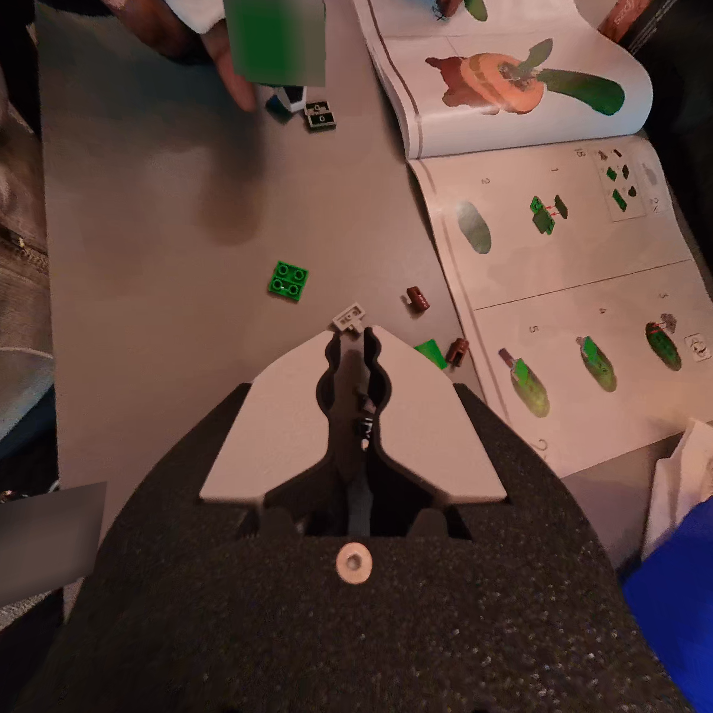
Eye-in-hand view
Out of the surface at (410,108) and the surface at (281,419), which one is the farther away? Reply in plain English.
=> It would be the surface at (410,108).
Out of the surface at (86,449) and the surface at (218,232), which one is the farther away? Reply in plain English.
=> It would be the surface at (218,232).
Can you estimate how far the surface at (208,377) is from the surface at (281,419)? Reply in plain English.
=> Best guess: 0.076 m.
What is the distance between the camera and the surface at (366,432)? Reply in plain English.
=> The depth is 0.142 m.
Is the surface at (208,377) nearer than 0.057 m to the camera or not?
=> No
